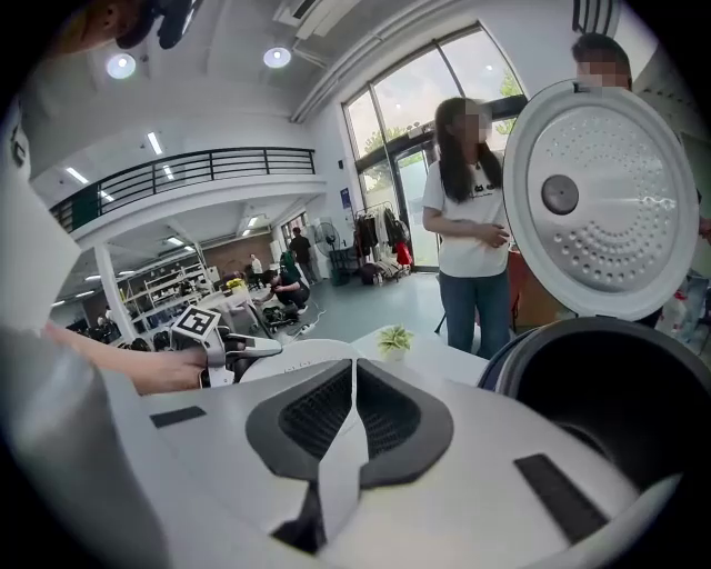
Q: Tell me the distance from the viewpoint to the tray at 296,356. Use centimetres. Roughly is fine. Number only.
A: 30
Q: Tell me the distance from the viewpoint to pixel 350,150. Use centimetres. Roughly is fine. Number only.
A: 335
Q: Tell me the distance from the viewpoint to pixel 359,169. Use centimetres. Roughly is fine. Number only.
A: 345
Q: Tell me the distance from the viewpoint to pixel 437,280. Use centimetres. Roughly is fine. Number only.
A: 275
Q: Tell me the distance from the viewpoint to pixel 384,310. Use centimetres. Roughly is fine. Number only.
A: 220
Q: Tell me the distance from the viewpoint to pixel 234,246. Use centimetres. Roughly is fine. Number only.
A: 564
